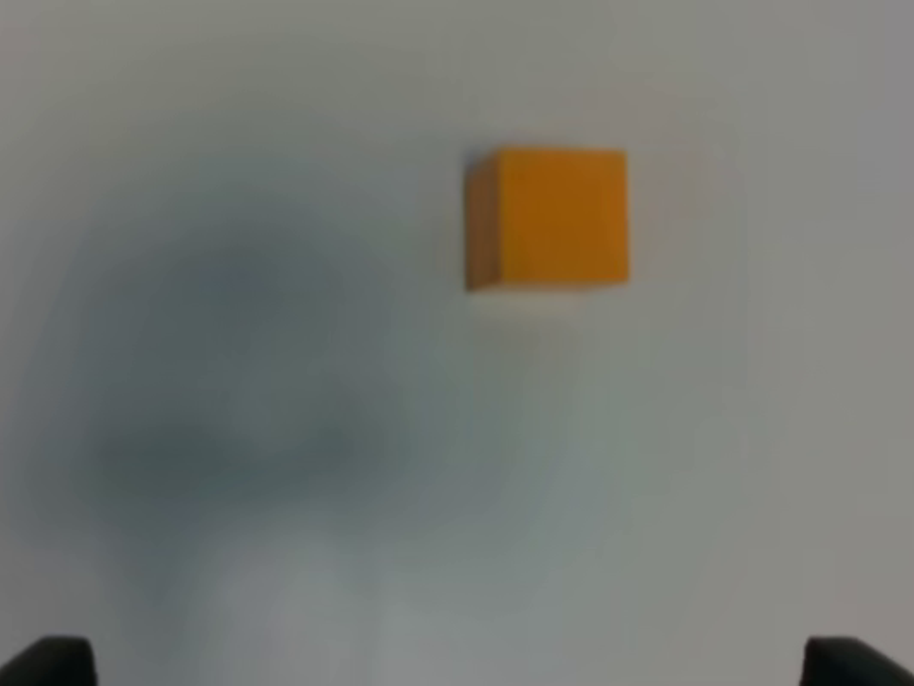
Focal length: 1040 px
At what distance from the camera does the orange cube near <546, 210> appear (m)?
0.309m

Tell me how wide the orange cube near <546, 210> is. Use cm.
5.0cm

